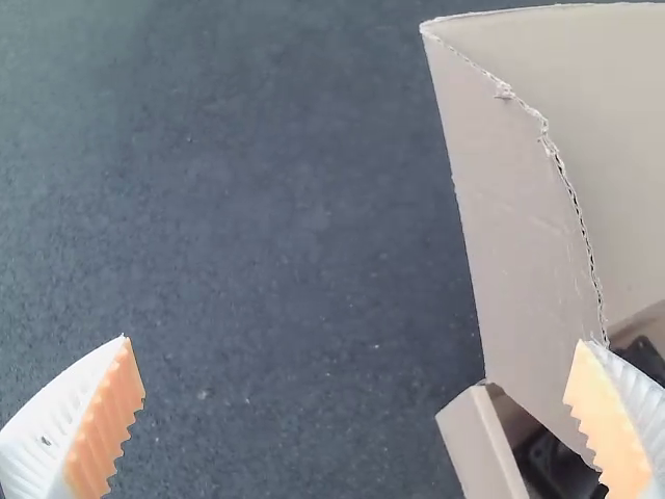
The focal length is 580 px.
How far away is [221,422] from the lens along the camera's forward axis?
27.5 centimetres

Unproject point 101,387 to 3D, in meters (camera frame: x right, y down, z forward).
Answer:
(-0.053, 0.026, 0.105)

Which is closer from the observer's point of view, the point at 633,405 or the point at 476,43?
the point at 633,405

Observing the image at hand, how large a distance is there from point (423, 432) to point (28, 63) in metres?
0.406

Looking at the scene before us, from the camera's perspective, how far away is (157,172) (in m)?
0.331

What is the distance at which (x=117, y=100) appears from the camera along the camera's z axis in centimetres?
35.3

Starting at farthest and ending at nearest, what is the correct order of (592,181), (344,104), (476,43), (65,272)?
(344,104)
(65,272)
(592,181)
(476,43)

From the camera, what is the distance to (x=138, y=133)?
1.121 feet

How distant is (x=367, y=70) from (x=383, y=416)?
22.4 centimetres

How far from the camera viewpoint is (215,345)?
0.291 metres

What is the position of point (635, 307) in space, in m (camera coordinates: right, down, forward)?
(0.111, 0.019, 0.204)

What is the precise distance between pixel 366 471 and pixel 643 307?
154 mm

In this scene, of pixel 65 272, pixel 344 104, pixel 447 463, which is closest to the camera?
pixel 447 463

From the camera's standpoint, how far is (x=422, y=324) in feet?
0.984

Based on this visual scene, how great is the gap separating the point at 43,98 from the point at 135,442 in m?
0.265

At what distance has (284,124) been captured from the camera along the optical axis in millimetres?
347

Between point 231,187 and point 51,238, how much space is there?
122 millimetres

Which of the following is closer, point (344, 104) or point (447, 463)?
point (447, 463)

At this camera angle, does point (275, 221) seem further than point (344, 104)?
No

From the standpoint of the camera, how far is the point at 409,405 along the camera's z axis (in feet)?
0.927

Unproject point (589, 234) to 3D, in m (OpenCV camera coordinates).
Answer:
(0.081, -0.009, 0.187)

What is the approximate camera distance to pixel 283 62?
1.206 feet

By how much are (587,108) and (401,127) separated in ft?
0.606
